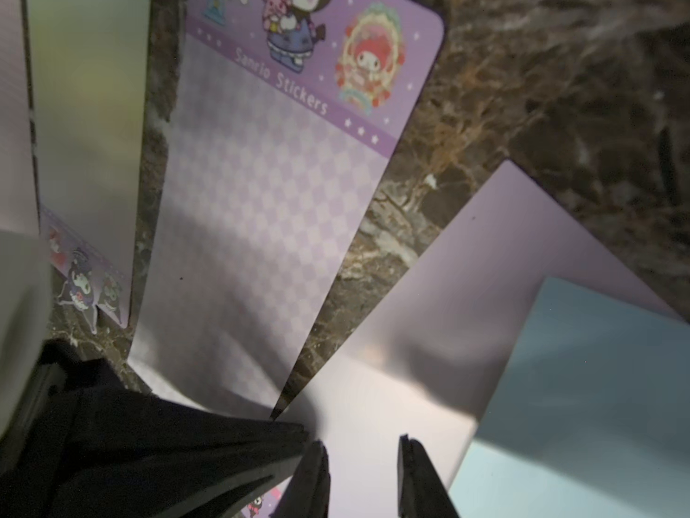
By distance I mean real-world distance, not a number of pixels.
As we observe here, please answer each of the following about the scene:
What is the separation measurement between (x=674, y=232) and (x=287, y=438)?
138mm

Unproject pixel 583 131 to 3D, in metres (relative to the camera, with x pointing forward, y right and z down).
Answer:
(0.074, 0.058, -0.029)

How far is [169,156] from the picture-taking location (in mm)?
146

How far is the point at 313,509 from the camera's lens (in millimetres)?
67

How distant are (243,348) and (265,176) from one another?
0.07 metres

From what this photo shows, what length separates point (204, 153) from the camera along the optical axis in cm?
13.5

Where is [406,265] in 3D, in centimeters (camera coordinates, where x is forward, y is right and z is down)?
(10.2, 2.1, 0.2)

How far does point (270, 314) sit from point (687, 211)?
0.13 metres

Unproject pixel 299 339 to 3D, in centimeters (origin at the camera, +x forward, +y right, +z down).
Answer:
(13.0, -1.9, 3.2)

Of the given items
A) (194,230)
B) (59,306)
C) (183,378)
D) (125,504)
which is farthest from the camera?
(59,306)

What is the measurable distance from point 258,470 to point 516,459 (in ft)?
0.30

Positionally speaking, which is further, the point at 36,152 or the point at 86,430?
the point at 36,152

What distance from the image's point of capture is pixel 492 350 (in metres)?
0.09

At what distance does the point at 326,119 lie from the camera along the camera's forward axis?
10.5cm

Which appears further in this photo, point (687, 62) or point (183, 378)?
point (183, 378)

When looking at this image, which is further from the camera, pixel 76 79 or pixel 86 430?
pixel 76 79

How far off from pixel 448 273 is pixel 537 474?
0.07 meters

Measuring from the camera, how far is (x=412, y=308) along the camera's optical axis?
0.10 m

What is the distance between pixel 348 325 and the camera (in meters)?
0.12

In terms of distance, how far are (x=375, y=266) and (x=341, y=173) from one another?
1.24 inches

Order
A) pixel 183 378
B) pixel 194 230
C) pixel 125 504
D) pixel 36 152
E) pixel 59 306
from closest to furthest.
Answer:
pixel 125 504
pixel 194 230
pixel 183 378
pixel 36 152
pixel 59 306

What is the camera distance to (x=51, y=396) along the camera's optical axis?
11.4cm

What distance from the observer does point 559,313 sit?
8.3cm
